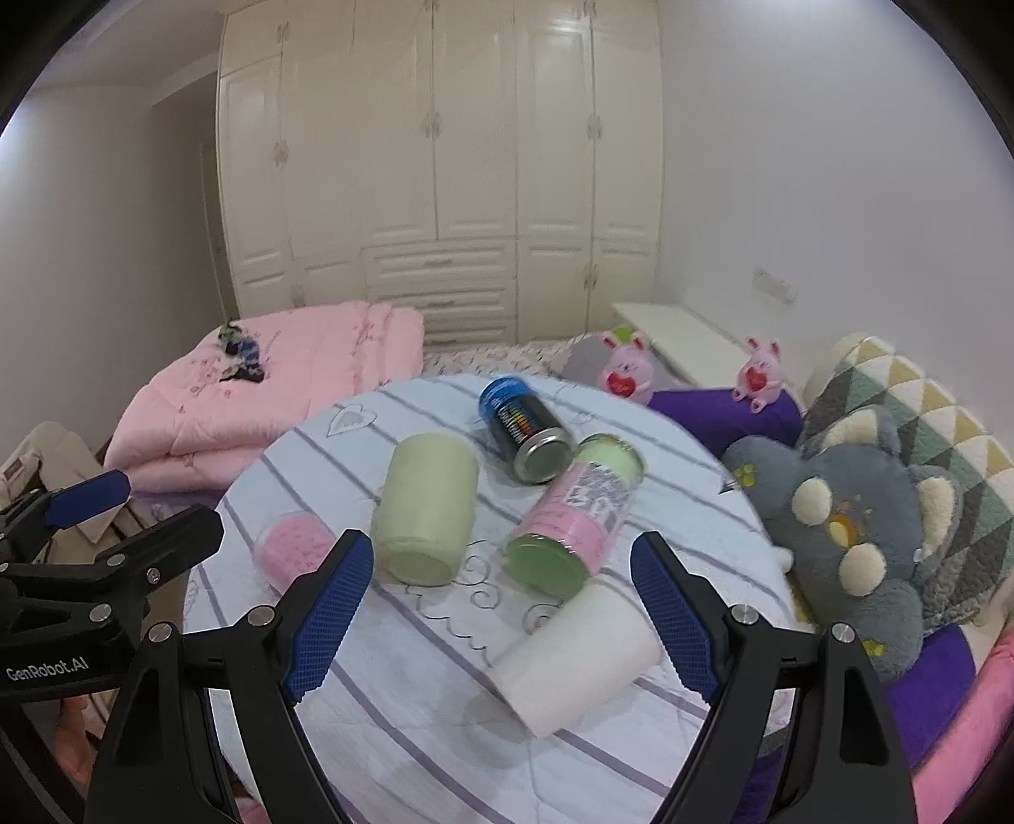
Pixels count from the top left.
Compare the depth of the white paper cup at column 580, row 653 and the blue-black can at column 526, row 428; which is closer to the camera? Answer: The white paper cup.
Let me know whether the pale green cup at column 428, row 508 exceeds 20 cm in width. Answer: Nope.
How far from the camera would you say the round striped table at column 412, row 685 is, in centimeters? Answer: 21 cm.
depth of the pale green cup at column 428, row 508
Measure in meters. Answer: 0.27 m.
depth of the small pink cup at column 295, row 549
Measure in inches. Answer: 9 in.
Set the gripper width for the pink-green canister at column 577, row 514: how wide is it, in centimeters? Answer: 6 cm.
